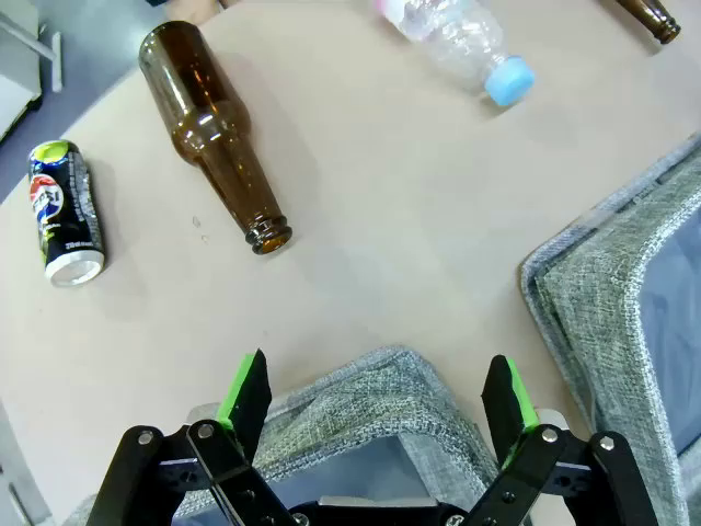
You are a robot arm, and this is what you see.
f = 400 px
Is point [110, 400] at less than 7 inches from the camera? True or false?
False
Distance of point [427, 329] from camera < 4 inches? True or false?
False
Camera distance of point [227, 160]? I need it in inches. Digits only.
8.8
Tell me how far into the scene point [484, 81] sits, measured from the camera. I need it in inches. Digits only.
9.3
How much is the distance from point [484, 81] to point [110, 400]? I need it in inches. Digits only.
14.3
